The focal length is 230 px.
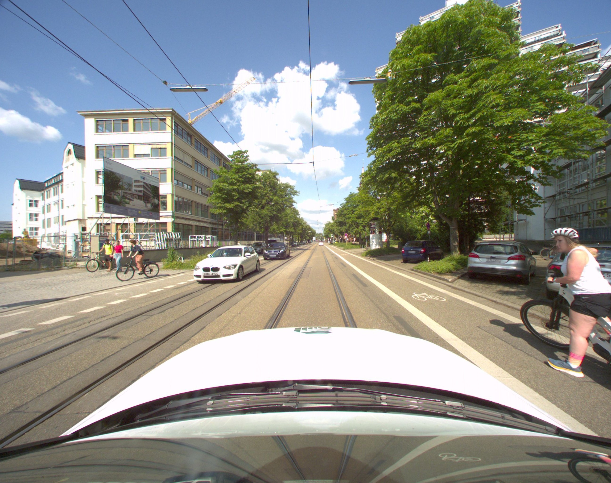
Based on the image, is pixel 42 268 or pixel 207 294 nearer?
pixel 207 294

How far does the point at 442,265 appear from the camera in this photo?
10.4 metres

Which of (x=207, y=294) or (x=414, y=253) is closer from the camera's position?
(x=207, y=294)

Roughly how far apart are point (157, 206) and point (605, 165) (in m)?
32.5

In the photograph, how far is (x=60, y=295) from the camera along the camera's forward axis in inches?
290

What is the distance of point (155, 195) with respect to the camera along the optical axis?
62.1ft

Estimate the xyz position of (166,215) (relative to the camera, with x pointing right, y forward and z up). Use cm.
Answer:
(-2130, 3398, 360)

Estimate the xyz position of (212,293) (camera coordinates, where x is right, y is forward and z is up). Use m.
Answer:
(-2.96, 6.98, -1.61)

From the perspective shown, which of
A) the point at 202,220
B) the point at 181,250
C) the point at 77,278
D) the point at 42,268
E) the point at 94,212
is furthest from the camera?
the point at 202,220

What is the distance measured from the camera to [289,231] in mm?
68529

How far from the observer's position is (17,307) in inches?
240

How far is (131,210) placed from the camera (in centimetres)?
1639

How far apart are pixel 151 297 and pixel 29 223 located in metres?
96.5

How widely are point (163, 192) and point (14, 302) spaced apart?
31431 mm

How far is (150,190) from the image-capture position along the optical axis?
1833cm

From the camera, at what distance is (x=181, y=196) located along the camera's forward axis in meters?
36.6

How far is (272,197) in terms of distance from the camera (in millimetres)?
34626

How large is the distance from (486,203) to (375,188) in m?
8.45

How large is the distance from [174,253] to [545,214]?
32.2 metres

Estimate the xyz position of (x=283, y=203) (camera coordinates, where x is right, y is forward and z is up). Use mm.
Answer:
(-3967, 34625, 5526)

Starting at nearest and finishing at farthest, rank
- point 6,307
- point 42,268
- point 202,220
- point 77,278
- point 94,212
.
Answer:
1. point 6,307
2. point 77,278
3. point 42,268
4. point 94,212
5. point 202,220

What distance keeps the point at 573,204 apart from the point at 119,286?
28.8 metres
